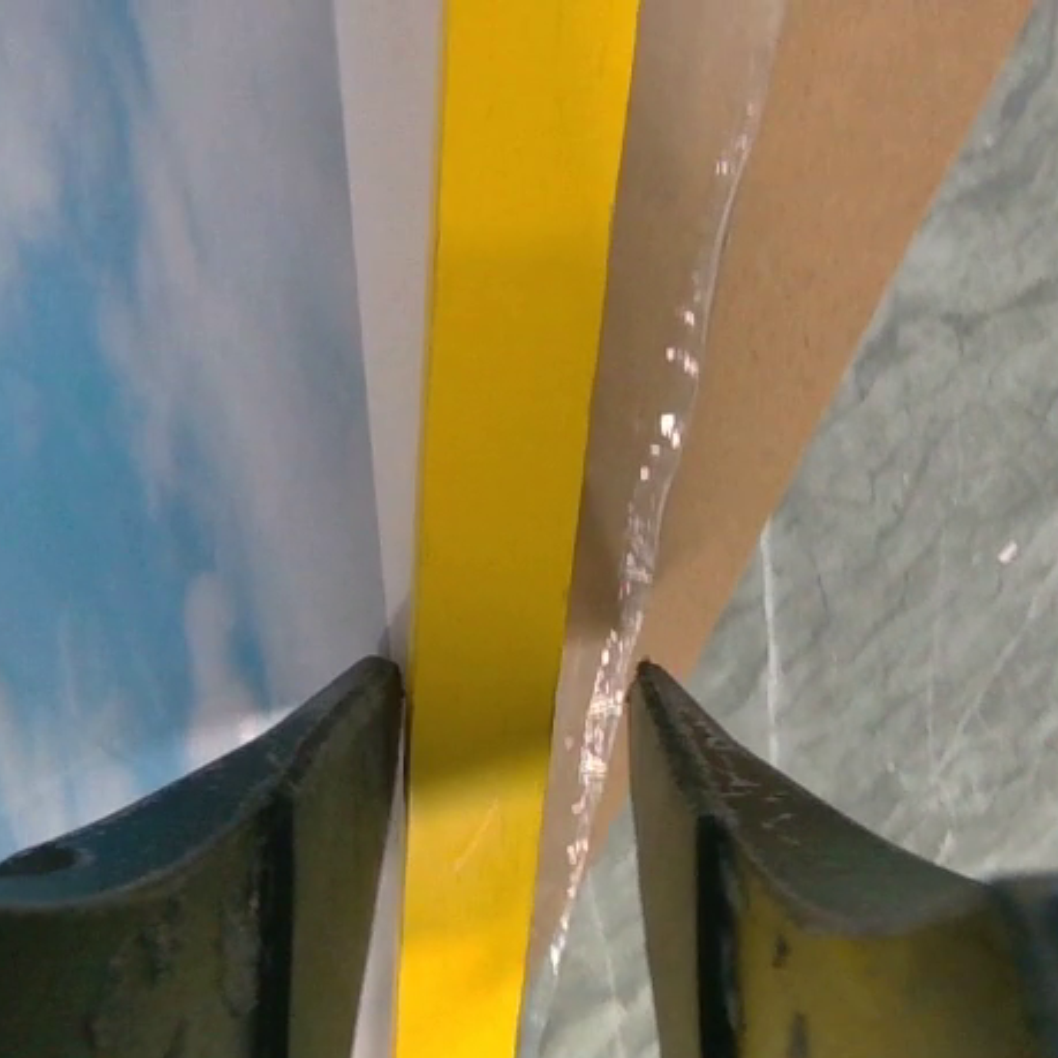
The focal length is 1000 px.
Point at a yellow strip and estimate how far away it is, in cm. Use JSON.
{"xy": [535, 51], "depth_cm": 10.2}
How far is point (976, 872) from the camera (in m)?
0.22
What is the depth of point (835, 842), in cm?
8.1
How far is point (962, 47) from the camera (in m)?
0.14
